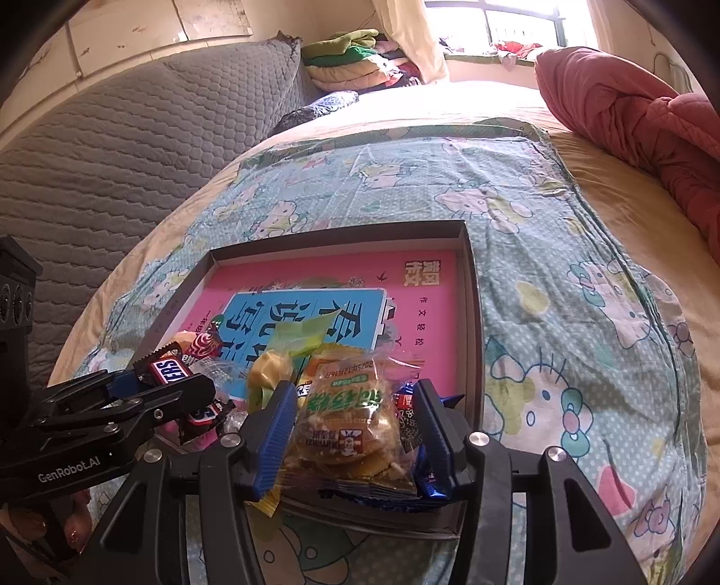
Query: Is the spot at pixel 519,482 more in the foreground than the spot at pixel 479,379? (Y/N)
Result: Y
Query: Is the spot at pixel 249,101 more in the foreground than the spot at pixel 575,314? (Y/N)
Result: N
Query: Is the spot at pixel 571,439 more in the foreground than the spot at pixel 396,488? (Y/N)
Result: N
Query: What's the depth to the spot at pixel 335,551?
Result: 0.108m
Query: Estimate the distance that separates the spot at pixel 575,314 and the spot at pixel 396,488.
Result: 0.180m
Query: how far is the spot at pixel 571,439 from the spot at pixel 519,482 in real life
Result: 0.095m
